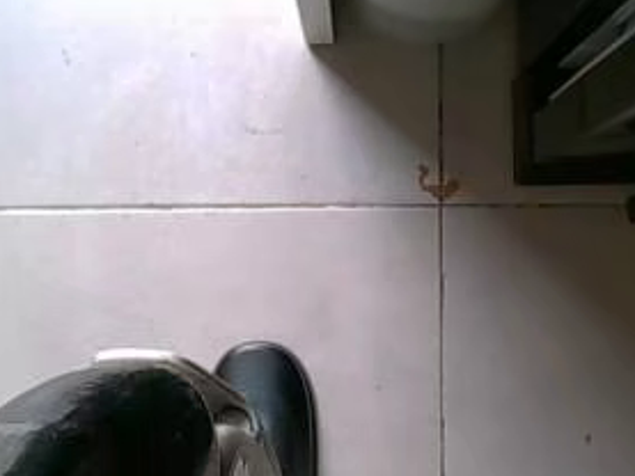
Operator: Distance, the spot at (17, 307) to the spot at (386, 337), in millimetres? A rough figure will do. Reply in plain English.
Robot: That's roughly 244 mm.
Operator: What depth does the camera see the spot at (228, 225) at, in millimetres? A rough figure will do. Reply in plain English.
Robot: I'd estimate 615 mm.
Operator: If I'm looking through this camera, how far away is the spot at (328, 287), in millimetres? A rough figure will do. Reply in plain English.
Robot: Its depth is about 612 mm.
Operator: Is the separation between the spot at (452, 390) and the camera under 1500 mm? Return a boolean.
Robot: True
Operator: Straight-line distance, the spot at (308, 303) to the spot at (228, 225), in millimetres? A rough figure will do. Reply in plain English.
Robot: Looks like 73 mm.
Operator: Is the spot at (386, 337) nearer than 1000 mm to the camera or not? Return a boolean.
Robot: True
